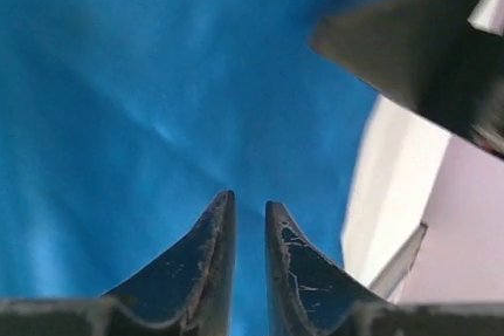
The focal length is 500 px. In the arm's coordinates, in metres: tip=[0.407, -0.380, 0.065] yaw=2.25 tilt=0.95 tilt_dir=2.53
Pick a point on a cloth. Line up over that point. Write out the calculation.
Cloth: pixel (153, 97)
Going straight down, the gripper lands at: (149, 158)
Gap right in the image ≈ 0.005 m
Gap up in the image ≈ 0.022 m
Image right, in the arm's axes = (cos(yaw), sin(yaw)) = (cos(2.25), sin(2.25)) = (-0.628, 0.778)
Image up, in the arm's axes = (-sin(yaw), cos(yaw)) = (-0.778, -0.628)
Move = gap right × image right + gap up × image up = 0.005 × (-0.628, 0.778) + 0.022 × (-0.778, -0.628) = (-0.020, -0.010) m
New position = tip + move = (0.407, -0.380) + (-0.020, -0.010) = (0.387, -0.390) m
Distance to move = √((-0.020)² + (-0.010)²) = 0.022 m
Lined up already (within 0.02 m)? 0.022 ≥ 0.02, so no
